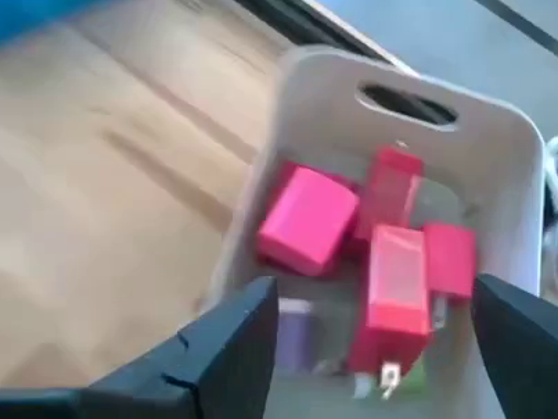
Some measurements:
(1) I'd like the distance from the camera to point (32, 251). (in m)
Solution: 0.262 metres, roughly.
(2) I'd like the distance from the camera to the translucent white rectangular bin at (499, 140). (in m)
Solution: 0.225 metres, roughly.
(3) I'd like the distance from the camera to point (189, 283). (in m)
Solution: 0.259 metres, roughly.
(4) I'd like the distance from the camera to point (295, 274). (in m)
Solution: 0.247 metres, roughly.
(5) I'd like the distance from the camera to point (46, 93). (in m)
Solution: 0.302 metres, roughly.
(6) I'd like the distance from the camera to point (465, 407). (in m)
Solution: 0.216 metres, roughly.
